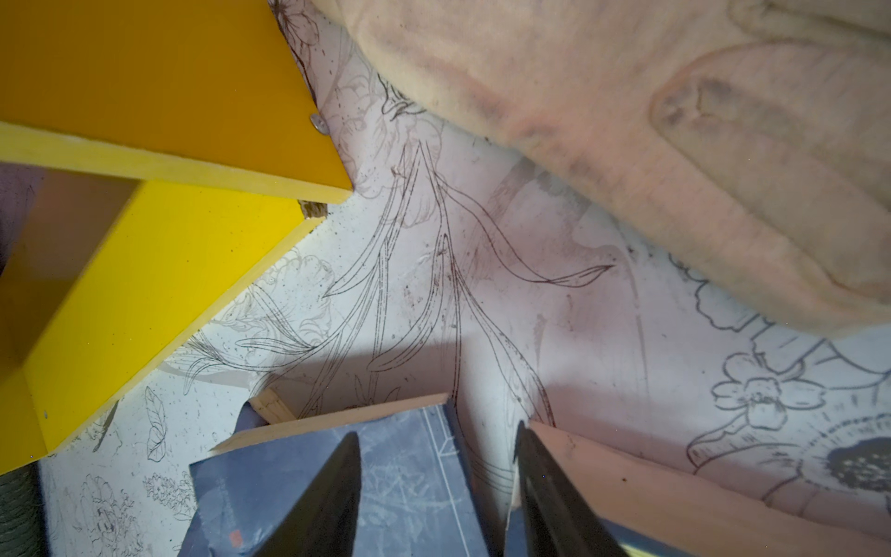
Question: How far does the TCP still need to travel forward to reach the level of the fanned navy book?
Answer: about 0.030 m

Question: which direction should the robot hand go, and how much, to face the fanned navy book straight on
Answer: left: 0.086 m, then down: 0.062 m

